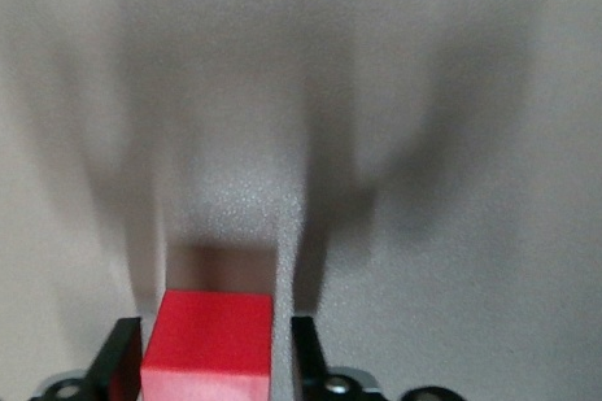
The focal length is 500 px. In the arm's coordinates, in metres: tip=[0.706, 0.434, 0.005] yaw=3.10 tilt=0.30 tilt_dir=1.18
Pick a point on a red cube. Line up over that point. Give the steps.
Red cube: at (206, 367)
Going straight down, the gripper lands at: (215, 342)
Gap right in the image ≈ 0.003 m
Gap up in the image ≈ 0.020 m (measured in the arm's xy plane; from this camera angle, the point appears below the landing spot)
Image right, in the arm's axes = (cos(yaw), sin(yaw)) = (cos(3.10), sin(3.10)) = (-0.999, 0.042)
Image up, in the arm's axes = (-sin(yaw), cos(yaw)) = (-0.042, -0.999)
Move = gap right · image right + gap up · image up = 0.003 · (-0.999, 0.042) + 0.020 · (-0.042, -0.999) = (-0.004, -0.020) m
Goal = tip + move = (0.706, 0.434) + (-0.004, -0.020) = (0.702, 0.414) m
Length of the move = √((-0.004)² + (-0.020)²) = 0.02040 m
Lined up already (within 0.02 m)? 0.02040 ≥ 0.02, so no
